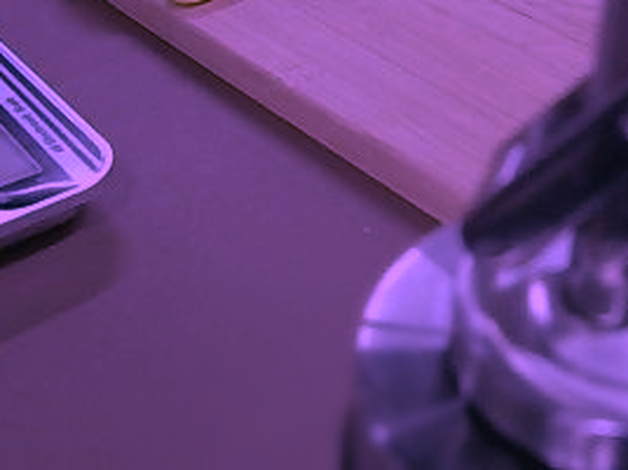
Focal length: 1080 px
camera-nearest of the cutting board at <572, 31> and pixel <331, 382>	pixel <331, 382>
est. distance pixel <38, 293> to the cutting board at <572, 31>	0.23 m
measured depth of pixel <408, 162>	0.37 m
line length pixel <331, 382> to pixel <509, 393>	0.16 m
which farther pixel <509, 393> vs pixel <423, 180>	pixel <423, 180>
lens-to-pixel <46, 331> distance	0.33 m
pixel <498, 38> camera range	0.43 m
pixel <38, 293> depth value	0.35 m
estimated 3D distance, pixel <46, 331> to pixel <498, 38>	0.21 m
